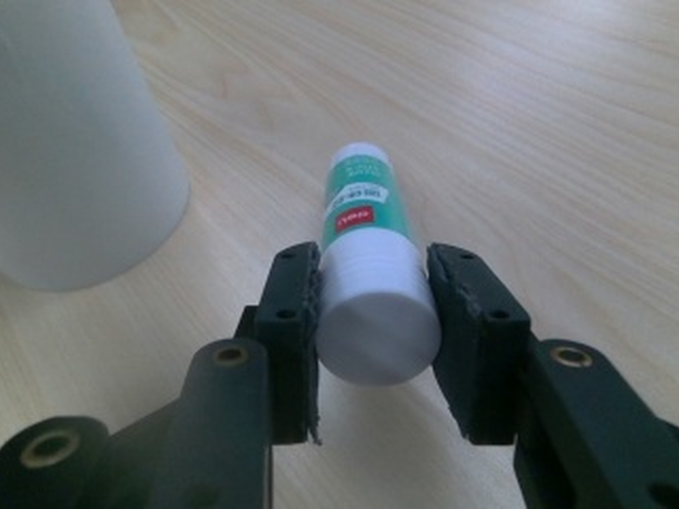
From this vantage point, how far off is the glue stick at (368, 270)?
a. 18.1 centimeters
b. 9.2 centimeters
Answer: b
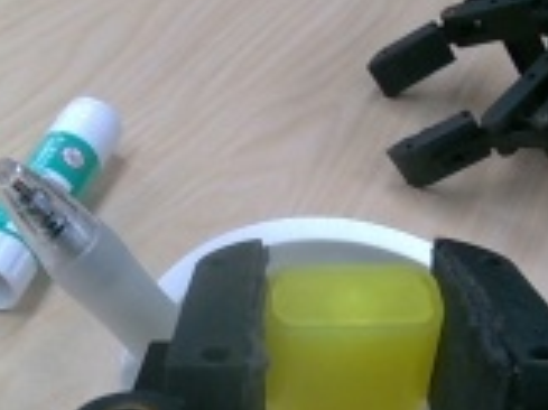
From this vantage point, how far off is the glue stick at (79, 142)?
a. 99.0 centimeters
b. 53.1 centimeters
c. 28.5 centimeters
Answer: c
